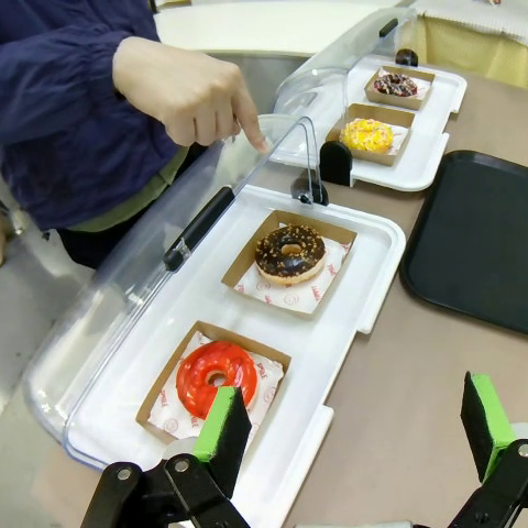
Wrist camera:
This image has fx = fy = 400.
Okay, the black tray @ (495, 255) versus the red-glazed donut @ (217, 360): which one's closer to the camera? the red-glazed donut
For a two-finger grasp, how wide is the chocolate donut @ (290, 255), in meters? 0.092 meters
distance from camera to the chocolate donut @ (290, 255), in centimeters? 51.8 centimeters
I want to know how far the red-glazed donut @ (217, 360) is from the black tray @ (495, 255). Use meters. 0.397 meters
